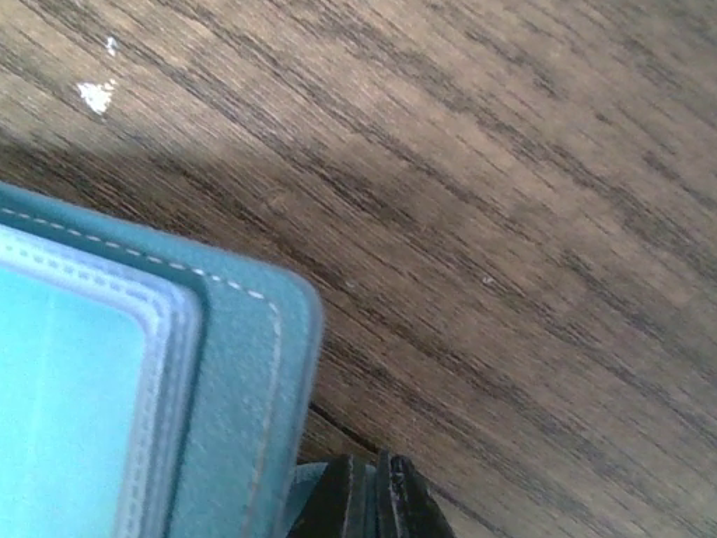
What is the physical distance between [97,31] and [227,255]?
3.9 cm

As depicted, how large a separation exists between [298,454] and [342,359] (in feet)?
0.063

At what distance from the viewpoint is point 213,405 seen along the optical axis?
0.286 ft

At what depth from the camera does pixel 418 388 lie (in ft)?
0.309

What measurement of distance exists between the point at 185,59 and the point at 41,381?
0.054 m

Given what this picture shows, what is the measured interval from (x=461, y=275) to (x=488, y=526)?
0.156 feet

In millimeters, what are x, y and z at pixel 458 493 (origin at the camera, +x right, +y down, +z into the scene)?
(18, 41, 97)

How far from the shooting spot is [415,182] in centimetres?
8.8

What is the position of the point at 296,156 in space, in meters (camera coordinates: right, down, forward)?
(-0.010, -0.018, 0.087)

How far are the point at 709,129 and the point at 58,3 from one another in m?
0.103

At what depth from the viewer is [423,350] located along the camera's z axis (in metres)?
0.093

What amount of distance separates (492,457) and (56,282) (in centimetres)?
7.7

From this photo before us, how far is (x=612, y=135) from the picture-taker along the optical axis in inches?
3.45

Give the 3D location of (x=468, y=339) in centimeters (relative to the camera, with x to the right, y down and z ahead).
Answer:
(1.9, 1.2, 9.3)

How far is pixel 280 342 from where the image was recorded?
3.36 inches

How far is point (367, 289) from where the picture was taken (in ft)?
0.299

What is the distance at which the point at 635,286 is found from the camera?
9.2cm

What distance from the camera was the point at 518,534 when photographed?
9.9cm
